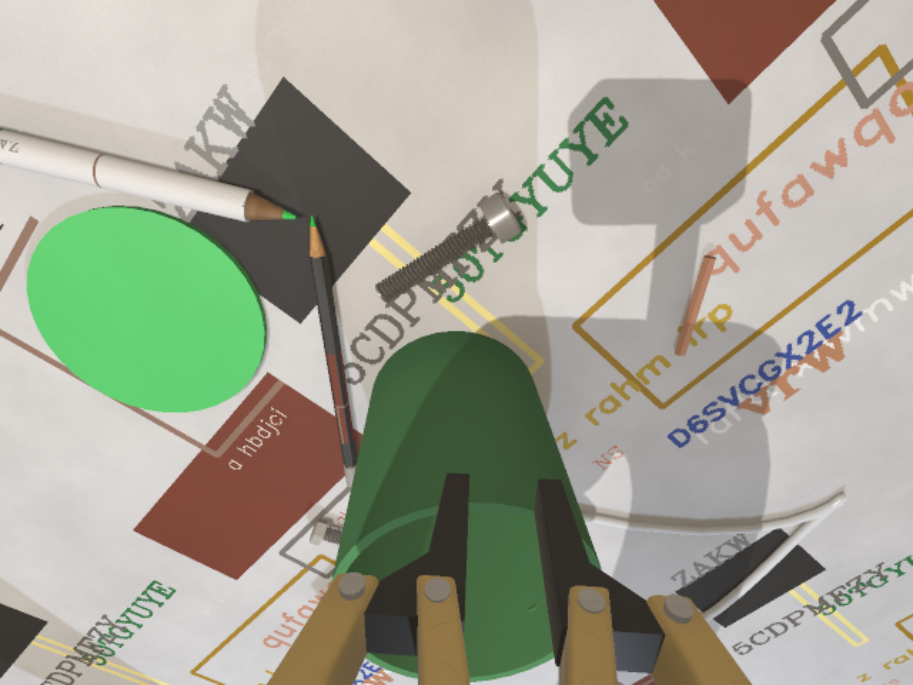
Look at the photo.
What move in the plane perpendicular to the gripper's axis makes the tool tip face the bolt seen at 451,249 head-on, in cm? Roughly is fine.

Slide 2cm left and 4cm up.

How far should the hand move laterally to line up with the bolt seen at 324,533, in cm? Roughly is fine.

Roughly 9cm left.

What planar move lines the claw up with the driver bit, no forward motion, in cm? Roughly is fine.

9cm right and 1cm up in the gripper's frame.

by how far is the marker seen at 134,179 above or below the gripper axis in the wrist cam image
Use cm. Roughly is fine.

Roughly 6cm up.

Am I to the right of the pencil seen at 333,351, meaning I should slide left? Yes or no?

yes

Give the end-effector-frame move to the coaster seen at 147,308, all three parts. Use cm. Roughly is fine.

Travel 15cm left, 1cm up and 10cm forward.

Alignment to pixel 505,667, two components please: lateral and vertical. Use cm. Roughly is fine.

Jog 1cm right and 9cm down.

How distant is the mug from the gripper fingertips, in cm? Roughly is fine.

Close to 3cm.

